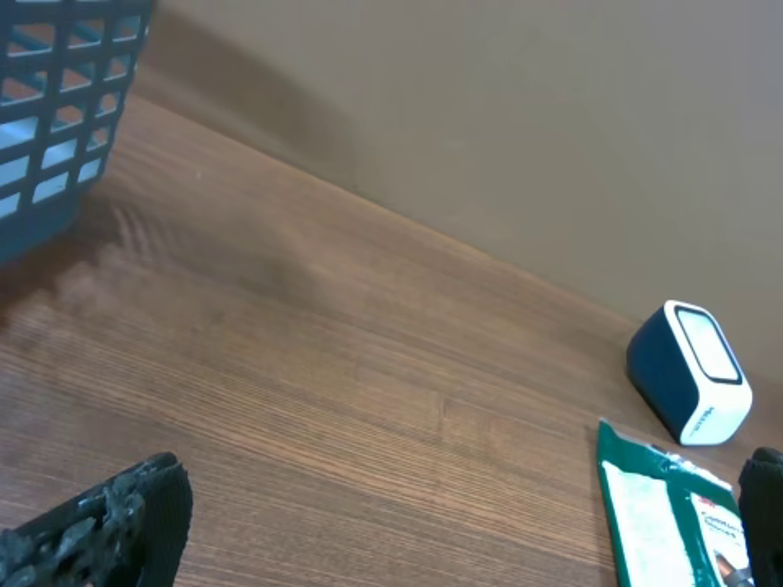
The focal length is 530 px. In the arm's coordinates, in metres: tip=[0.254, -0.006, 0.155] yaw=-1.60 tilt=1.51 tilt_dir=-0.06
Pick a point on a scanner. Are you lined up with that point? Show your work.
Scanner: pixel (689, 374)
Spot straight below the gripper: below the picture
Offset right in the picture ≈ 0.279 m
Offset up in the picture ≈ 0.311 m
Picture right, in the arm's axes = (cos(yaw), sin(yaw)) = (cos(-1.60), sin(-1.60)) = (-0.029, -1.000)
Picture up, in the arm's axes = (-sin(yaw), cos(yaw)) = (1.000, -0.029)
Move = offset right × picture right + offset up × picture up = 0.279 × (-0.029, -1.000) + 0.311 × (1.000, -0.029) = (0.303, -0.288) m
Target = tip + move = (0.254, -0.006) + (0.303, -0.288) = (0.557, -0.294) m
Length of the move = √(0.303² + (-0.288)²) = 0.418 m
Lined up (within 0.02 m)? 0.418 ≥ 0.02, so no
